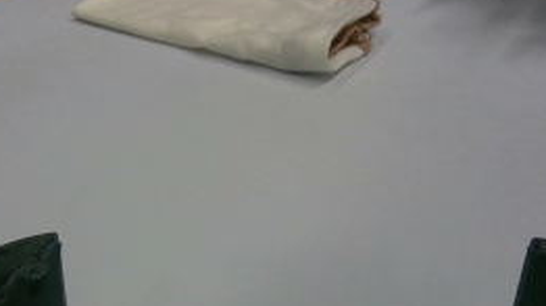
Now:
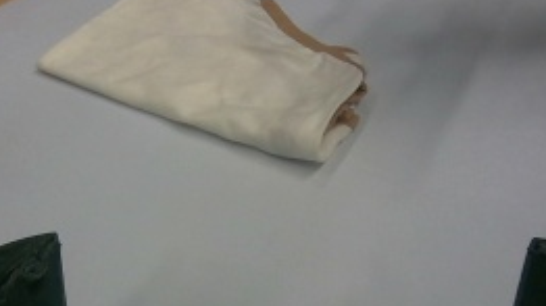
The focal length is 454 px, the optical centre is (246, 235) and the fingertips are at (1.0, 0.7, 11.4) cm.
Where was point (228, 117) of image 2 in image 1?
[243, 37]
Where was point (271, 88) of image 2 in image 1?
[287, 18]
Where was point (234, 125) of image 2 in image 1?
[248, 43]
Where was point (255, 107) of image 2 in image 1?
[269, 31]
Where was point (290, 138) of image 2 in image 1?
[300, 47]
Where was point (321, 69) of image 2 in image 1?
[336, 5]
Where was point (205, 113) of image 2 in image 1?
[221, 37]
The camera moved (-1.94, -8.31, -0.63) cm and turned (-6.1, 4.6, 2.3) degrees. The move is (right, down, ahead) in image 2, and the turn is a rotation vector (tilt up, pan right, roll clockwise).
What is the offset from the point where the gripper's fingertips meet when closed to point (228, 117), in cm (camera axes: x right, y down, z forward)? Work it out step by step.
Same point in image 1: (243, 37)
Lens distortion: small
Without the rotation = (243, 37) rotated by (6.1, -4.6, -2.3) degrees = (196, -24)
Parallax in y = -24 - 117 = -141 px
Pixels from centre = -24 - 235 = -259 px
Depth = (focal length * move down - pixels from centre * move ahead) / parallax = (454 * (-8.31) - (-259) * (-0.63)) / (-141) = (-3772.74 - 163.17) / (-141) = -3935.91 / (-141) = 27.9 cm
Right of the camera = (x - centre x) * depth / focal length = (228 - 246) * 27.9 / 454 = -1.1 cm
Down from the camera = (y - centre y) * depth / focal length = (117 - 235) * 27.9 / 454 = -7.3 cm
From the fingertips = (right, down, depth) - fingertips = (-1.1, -7.3, 27.9) - (1.0, 0.7, 11.4) = (-2.1, -8.0, 16.5) cm
Would closing now pinch that exact spot? no
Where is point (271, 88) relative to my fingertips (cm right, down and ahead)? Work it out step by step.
Same point in image 1: (287, 18)
Lens distortion: small
Without the rotation = (287, 18) rotated by (6.1, -4.6, -2.3) degrees = (242, -45)
Parallax in y = -45 - 88 = -133 px
Pixels from centre = -45 - 235 = -280 px
Depth = (focal length * move down - pixels from centre * move ahead) / parallax = (454 * (-8.31) - (-280) * (-0.63)) / (-133) = (-3772.74 - 176.4) / (-133) = -3949.14 / (-133) = 29.7 cm
Right of the camera = (x - centre x) * depth / focal length = (271 - 246) * 29.7 / 454 = 1.6 cm
Down from the camera = (y - centre y) * depth / focal length = (88 - 235) * 29.7 / 454 = -9.6 cm
From the fingertips = (right, down, depth) - fingertips = (1.6, -9.6, 29.7) - (1.0, 0.7, 11.4) = (0.6, -10.3, 18.3) cm
Would closing now pinch that exact spot? no
